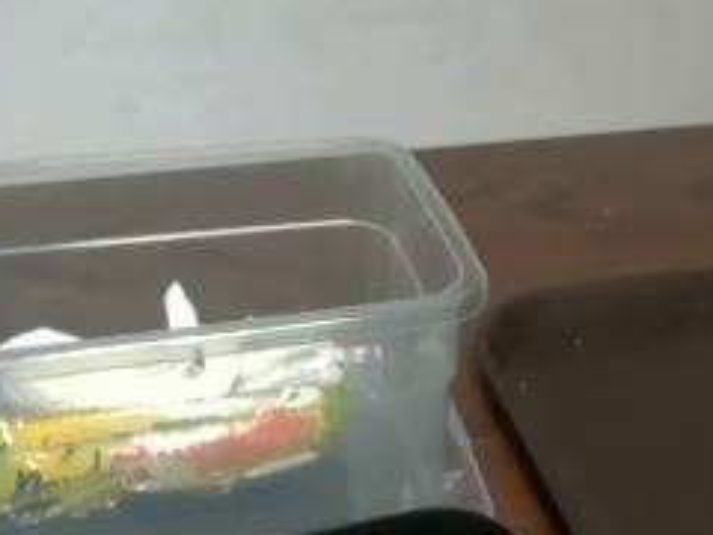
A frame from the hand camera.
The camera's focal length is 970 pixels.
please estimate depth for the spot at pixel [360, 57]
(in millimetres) 594 mm
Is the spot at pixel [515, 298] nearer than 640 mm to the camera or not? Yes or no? Yes
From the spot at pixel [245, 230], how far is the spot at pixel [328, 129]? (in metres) 0.243 m
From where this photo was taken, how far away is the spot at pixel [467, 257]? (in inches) 11.4 in
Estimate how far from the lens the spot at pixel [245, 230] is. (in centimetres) 37.9 cm
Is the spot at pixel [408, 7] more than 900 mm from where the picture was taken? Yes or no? No
